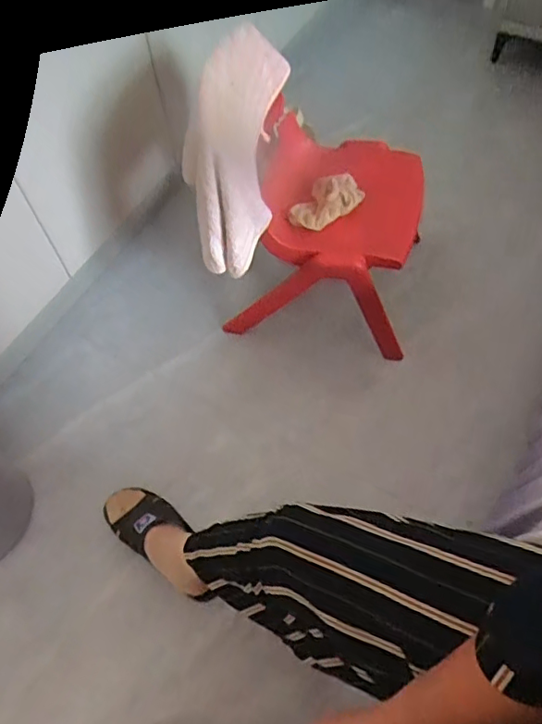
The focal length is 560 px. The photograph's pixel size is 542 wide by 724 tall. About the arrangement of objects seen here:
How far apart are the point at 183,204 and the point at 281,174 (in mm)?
270

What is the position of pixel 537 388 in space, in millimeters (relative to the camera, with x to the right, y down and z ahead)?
(531, 52, 1118)

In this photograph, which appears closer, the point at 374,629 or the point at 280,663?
the point at 374,629

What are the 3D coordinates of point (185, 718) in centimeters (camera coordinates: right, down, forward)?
(-12.8, 53.4, 84.3)

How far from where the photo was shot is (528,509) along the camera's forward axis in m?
0.715

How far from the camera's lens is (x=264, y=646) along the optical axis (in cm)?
85.8

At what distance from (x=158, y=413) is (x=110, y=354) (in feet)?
0.807

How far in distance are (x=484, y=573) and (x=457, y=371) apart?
719 mm

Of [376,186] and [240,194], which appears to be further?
[376,186]

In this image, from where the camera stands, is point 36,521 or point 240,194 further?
point 36,521

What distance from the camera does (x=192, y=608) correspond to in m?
0.905

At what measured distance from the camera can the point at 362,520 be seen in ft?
1.823

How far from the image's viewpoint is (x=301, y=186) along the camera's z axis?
40.70 inches

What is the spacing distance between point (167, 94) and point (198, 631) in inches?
37.89

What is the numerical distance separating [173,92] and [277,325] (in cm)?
48.8

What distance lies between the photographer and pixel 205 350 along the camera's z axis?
1127 millimetres

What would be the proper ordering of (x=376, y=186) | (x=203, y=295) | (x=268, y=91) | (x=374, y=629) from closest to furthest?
1. (x=374, y=629)
2. (x=268, y=91)
3. (x=376, y=186)
4. (x=203, y=295)

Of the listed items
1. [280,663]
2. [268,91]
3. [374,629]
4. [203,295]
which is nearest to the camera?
[374,629]

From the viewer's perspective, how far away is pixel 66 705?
858mm

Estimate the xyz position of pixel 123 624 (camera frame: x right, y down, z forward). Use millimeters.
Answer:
(-237, 421, 903)

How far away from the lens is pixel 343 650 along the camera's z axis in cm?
53.2

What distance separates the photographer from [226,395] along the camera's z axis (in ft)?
3.541

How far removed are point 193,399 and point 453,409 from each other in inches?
21.16
